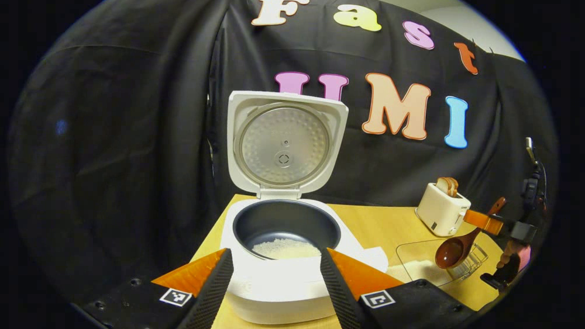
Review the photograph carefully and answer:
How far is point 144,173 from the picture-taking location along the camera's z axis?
44.9cm

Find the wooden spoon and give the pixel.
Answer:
(456,249)

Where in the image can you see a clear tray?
(409, 252)

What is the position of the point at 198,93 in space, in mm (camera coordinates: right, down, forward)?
(-353, -313, 596)

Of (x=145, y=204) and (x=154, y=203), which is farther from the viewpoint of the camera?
(x=154, y=203)

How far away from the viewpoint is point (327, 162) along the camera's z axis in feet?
1.276

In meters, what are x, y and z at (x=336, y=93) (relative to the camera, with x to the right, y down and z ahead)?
(0.177, -0.320, 0.675)

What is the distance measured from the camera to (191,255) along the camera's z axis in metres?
0.679

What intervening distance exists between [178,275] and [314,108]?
333 mm

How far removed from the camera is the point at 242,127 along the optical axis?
31.9cm

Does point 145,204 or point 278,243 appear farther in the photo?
point 145,204

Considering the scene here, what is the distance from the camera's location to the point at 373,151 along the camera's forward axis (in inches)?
28.79

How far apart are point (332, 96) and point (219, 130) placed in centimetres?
47.9

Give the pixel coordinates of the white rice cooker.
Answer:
[280,290]

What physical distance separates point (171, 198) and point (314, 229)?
1.772 feet

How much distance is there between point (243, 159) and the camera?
35.4 centimetres

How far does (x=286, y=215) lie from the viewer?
404mm

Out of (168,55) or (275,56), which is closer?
(168,55)

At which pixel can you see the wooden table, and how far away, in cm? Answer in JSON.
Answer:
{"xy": [374, 220], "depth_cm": 59.9}

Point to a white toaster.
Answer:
(441, 208)

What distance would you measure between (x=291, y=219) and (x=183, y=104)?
569mm

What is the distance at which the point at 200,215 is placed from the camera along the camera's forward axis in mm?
719
